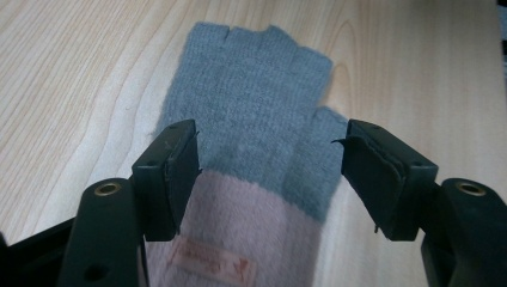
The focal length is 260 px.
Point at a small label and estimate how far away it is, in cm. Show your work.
Position in the image: (203, 260)
Edges: (171, 249), (254, 275)
Span in pixels = √((254 - 171)² + (275 - 249)²) = 87 px
Physical span ≈ 3.1 cm
Distance from the camera = focal length × physical span / span in pixels = 260 × 3.1 / 87 = 9.3 cm
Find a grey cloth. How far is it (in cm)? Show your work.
Position in the image: (250, 80)
Edges: (178, 69), (332, 139)
Span in pixels = √((332 - 178)² + (139 - 69)²) = 169 px
Physical span ≈ 9.4 cm
Distance from the camera = focal length × physical span / span in pixels = 260 × 9.4 / 169 = 14.5 cm
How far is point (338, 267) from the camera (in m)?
0.132
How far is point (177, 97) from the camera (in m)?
0.138
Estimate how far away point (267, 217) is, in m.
0.104
